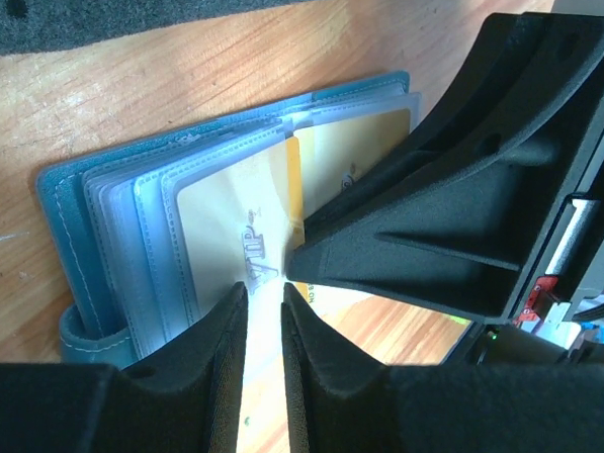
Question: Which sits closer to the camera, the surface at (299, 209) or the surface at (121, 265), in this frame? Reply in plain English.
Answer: That would be the surface at (121, 265).

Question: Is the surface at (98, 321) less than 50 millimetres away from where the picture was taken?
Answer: No.

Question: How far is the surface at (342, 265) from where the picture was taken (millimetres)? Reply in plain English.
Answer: About 162 millimetres from the camera.

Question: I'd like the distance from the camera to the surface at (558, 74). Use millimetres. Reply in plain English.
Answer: 131 millimetres from the camera.

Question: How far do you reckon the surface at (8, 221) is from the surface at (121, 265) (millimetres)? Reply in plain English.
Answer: It comes to 30 millimetres.

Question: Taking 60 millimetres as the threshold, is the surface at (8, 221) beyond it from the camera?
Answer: Yes.

